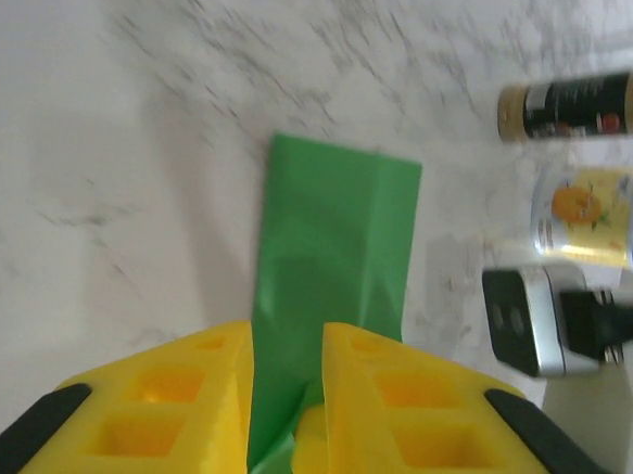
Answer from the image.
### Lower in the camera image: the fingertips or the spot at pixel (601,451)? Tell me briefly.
The spot at pixel (601,451) is lower in the camera image.

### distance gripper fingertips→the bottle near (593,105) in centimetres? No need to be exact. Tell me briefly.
Around 23 cm to the bottle near (593,105).

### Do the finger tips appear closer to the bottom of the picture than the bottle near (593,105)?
Yes.

